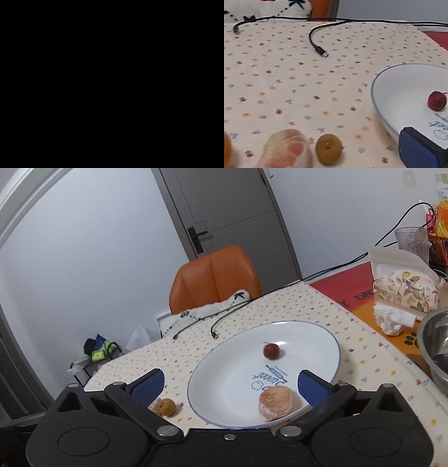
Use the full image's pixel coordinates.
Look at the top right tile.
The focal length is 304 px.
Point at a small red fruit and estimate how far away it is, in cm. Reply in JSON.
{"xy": [437, 100], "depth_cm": 35.3}
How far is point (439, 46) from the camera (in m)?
0.577
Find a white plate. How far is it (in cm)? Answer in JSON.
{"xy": [401, 91], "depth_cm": 36.6}
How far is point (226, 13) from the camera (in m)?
0.822
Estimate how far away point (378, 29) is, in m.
0.611
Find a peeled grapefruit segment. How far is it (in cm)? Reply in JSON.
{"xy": [282, 166], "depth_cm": 23.1}
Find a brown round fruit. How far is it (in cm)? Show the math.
Pixel: (329, 148)
Edges: (328, 133), (328, 165)
Size in the image = 165 - 133 = 32 px
Real size ~ 2.9 cm
Distance = focal length * real size / size in the image = 304 * 2.9 / 32 = 27.6 cm
